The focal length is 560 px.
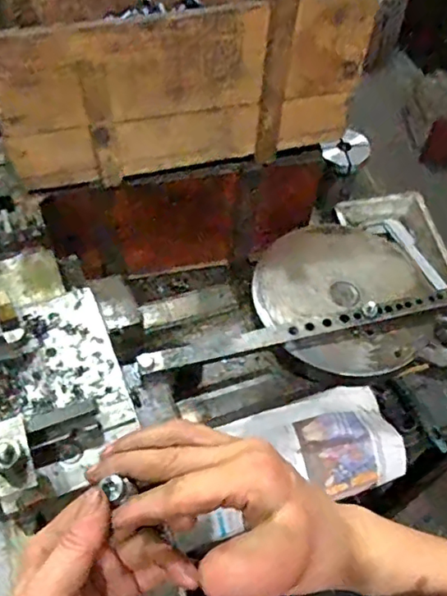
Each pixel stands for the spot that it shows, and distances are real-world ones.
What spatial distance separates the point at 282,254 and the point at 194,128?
0.507 feet

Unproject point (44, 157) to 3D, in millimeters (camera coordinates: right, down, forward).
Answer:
(-174, -132, 582)

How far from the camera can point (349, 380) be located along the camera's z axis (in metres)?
0.545

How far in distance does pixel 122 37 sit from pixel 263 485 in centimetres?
41.3

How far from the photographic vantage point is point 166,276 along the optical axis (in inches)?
30.13

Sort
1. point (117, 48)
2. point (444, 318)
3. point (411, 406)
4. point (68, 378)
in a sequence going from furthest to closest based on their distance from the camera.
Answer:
1. point (411, 406)
2. point (444, 318)
3. point (117, 48)
4. point (68, 378)

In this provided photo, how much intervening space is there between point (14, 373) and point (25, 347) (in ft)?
0.082

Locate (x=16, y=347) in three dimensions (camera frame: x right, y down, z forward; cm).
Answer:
(-16.9, 4.3, 46.1)

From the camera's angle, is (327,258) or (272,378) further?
(327,258)

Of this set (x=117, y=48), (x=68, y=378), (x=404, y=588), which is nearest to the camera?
(x=404, y=588)

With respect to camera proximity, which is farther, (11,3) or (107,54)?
(11,3)

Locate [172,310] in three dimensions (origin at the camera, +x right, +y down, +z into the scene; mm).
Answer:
(-54, 16, 595)

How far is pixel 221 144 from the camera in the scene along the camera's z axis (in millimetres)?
635

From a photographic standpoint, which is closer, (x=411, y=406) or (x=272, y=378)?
(x=272, y=378)

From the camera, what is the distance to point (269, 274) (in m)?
0.598

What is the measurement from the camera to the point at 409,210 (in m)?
0.828

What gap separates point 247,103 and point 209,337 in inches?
9.31

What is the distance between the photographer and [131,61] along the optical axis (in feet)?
1.766

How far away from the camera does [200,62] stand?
563mm

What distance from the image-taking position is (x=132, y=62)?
0.540m

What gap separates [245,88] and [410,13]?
1.950 m

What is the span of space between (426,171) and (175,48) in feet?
5.396

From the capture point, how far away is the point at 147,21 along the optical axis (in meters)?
0.518
